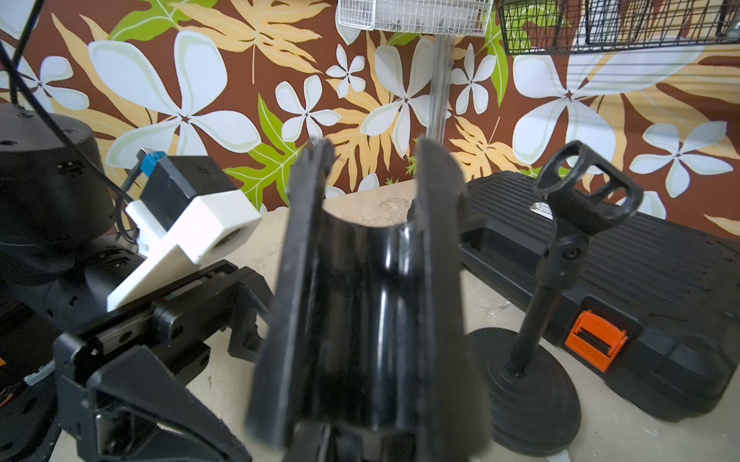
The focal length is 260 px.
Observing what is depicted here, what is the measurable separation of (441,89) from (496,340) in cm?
62.5

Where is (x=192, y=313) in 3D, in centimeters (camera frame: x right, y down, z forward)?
(-10.7, 4.7, 15.8)

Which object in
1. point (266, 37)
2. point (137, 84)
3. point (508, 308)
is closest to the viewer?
point (508, 308)

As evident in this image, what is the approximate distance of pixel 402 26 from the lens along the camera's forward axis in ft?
1.469

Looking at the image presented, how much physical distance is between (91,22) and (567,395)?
74.7cm

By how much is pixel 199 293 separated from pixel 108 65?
0.485 m

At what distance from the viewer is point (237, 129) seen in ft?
1.761

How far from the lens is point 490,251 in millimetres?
376

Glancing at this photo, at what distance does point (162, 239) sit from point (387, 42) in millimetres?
646

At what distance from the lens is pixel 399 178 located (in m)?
0.790

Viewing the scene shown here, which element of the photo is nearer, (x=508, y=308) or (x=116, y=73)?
(x=508, y=308)

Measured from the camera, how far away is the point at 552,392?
0.232m

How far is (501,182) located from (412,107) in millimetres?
336

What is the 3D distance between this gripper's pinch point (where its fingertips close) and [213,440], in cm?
9.1

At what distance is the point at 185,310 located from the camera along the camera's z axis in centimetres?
15.3

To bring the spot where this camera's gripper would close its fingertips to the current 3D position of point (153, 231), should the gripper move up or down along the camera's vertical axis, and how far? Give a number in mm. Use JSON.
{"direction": "up", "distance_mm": 50}

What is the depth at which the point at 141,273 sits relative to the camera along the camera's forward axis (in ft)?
0.440

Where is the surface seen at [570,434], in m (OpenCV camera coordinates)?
(0.165, 0.156, 0.212)

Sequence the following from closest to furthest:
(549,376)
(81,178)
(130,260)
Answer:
(81,178)
(130,260)
(549,376)

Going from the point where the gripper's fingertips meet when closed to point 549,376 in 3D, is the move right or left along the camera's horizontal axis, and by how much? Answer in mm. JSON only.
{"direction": "right", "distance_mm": 169}

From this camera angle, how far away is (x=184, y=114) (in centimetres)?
48.5

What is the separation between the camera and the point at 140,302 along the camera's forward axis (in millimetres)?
148

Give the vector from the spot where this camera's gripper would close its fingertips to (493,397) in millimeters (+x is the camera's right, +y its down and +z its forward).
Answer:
(111, 89, 136)

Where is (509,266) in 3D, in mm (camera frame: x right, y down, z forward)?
(189, 44, 348)

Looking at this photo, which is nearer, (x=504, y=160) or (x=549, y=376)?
(x=549, y=376)

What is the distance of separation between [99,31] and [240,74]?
19.5 centimetres
